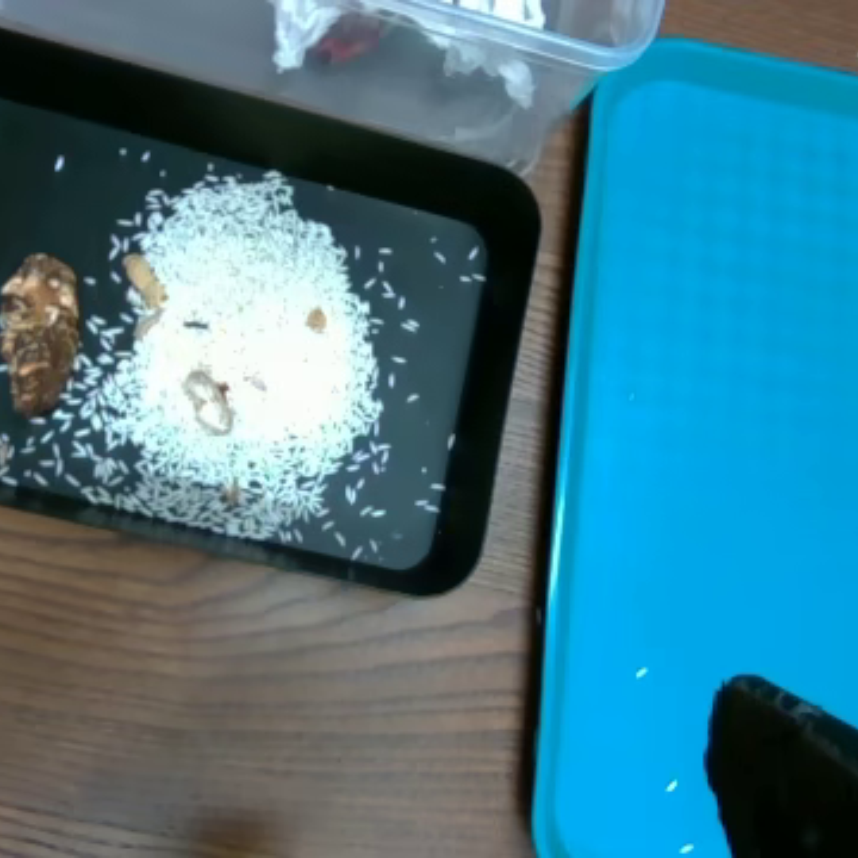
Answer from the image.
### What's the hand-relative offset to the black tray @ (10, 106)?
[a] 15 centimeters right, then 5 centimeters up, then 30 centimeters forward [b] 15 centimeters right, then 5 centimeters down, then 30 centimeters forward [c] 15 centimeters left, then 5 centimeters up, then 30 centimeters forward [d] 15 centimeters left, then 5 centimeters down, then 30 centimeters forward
[c]

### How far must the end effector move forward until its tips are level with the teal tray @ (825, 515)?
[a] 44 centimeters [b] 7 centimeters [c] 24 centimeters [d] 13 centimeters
[c]

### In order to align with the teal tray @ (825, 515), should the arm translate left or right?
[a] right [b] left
[a]

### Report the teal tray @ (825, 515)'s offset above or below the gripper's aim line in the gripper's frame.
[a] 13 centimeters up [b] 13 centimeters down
[b]

